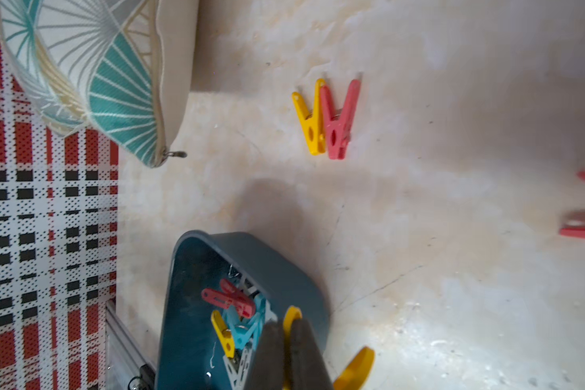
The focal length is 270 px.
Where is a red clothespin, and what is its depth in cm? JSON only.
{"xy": [232, 297], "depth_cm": 26.6}
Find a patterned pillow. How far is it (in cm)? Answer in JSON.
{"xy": [97, 20], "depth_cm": 20.0}
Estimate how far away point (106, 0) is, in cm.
20.0
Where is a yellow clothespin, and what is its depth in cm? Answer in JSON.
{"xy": [222, 330], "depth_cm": 28.7}
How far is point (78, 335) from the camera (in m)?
0.58
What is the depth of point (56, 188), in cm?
51.0
